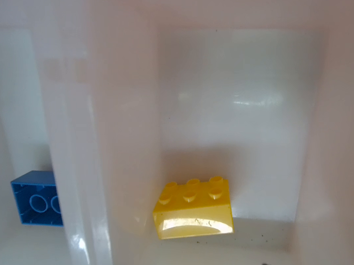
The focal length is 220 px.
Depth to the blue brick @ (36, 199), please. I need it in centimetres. Around 15.6 cm
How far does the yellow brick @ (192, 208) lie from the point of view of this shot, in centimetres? Around 13.0 cm
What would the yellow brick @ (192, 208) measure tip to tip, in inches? Around 1.8 in
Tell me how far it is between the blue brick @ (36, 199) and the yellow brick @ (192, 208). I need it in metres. Around 0.113 m
